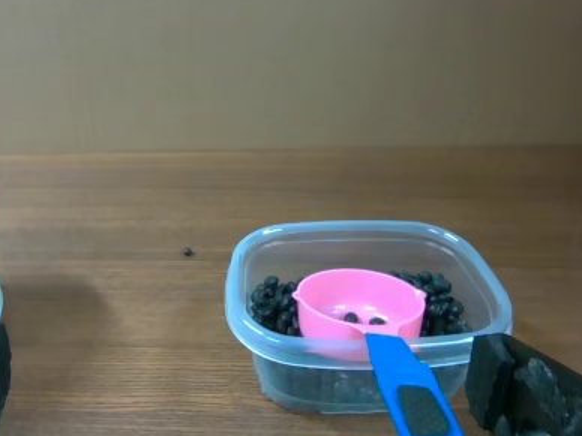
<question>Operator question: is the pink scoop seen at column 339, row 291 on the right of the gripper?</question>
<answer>Yes</answer>
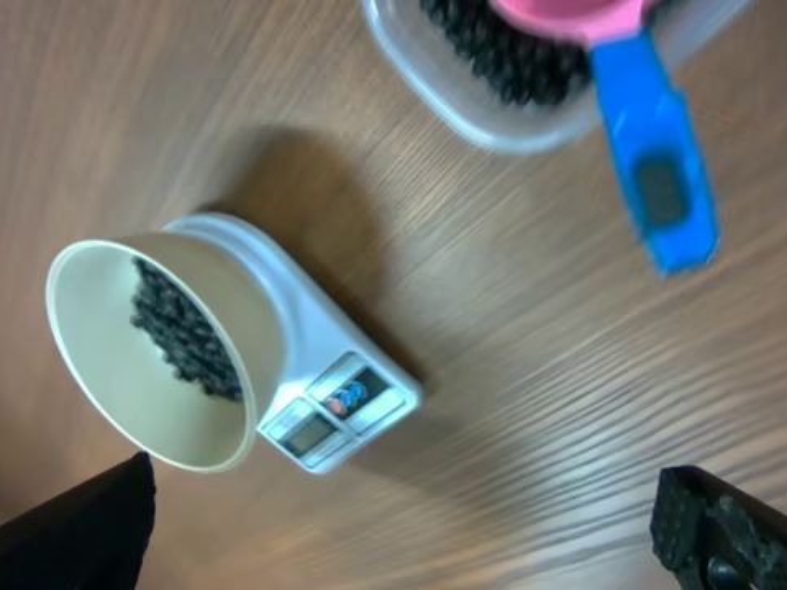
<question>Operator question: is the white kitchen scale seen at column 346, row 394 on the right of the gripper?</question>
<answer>No</answer>
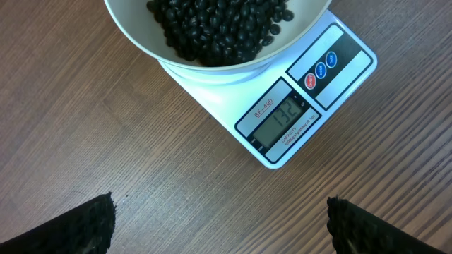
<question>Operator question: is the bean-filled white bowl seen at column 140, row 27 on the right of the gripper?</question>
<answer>No</answer>
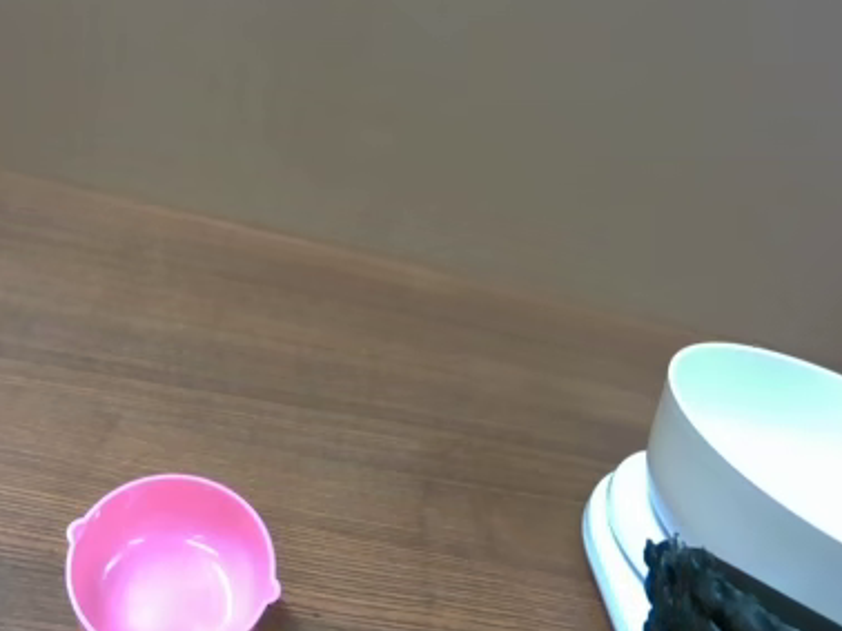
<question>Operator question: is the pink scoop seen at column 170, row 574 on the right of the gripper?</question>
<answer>No</answer>
